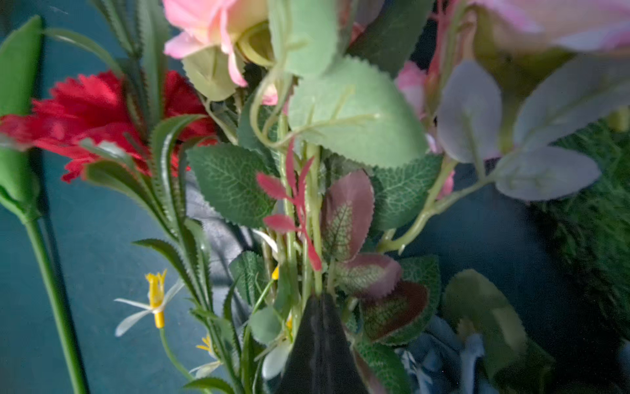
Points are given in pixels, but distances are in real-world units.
Q1. Estimate the distance that separates pixel (474, 198) and pixel (529, 232). Tell me briefly.
A1. 3.5 centimeters

Q2. Which one is farther, camera-wise: pixel (114, 114) or pixel (529, 232)? Tell me briefly.
A2. It's pixel (529, 232).

Q3. In this picture, how far from the camera is pixel (189, 306)? Tell me briefly.
A3. Maybe 14.1 centimeters.

